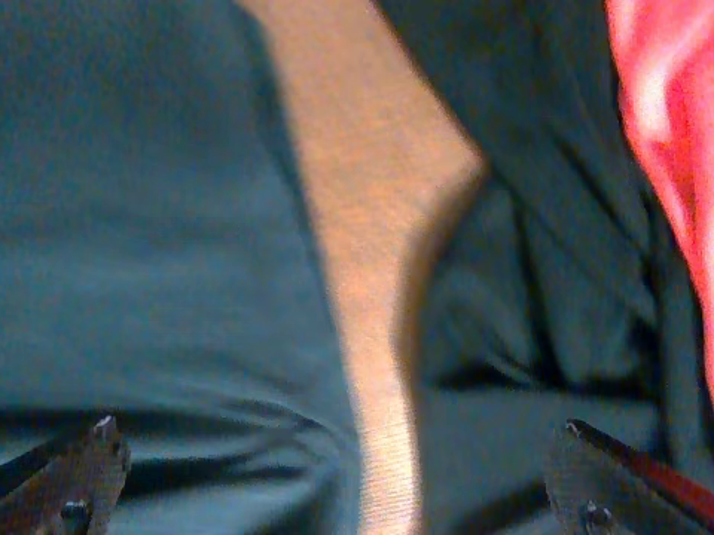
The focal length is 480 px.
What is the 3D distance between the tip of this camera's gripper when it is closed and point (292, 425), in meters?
0.132

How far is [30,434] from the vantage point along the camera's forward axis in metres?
0.216

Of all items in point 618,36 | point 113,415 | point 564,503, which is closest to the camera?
point 564,503

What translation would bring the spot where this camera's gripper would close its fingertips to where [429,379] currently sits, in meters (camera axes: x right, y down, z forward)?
(0.035, 0.013, 0.113)

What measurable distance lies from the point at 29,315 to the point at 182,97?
12.0cm

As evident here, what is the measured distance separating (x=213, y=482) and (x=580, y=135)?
0.218m

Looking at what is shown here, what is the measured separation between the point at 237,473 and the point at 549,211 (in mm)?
179

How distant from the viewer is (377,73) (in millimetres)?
203

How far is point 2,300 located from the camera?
20.9 cm

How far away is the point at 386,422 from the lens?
221 millimetres

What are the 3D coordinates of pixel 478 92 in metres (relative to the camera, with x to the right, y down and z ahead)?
(0.048, -0.069, 0.193)

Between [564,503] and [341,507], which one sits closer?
[564,503]

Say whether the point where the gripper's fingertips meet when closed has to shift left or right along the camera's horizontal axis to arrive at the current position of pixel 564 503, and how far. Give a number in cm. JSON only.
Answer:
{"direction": "right", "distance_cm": 4.3}

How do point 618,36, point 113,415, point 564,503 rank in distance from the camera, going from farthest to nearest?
point 113,415, point 618,36, point 564,503

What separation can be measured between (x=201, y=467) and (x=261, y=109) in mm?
164

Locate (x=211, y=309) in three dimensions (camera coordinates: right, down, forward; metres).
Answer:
(-0.065, 0.019, 0.212)

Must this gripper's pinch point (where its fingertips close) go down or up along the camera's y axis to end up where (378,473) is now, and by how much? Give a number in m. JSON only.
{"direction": "down", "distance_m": 0.061}

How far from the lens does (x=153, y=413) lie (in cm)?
21.6

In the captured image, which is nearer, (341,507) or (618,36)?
(618,36)

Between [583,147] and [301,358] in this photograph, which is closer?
[583,147]

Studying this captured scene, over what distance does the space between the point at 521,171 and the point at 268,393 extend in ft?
0.473

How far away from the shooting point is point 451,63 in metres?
0.193

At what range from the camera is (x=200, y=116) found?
203mm

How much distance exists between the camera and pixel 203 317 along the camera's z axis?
0.213 m

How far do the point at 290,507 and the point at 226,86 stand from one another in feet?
0.629

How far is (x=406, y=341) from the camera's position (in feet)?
0.711

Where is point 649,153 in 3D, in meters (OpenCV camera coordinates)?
(0.117, -0.046, 0.197)
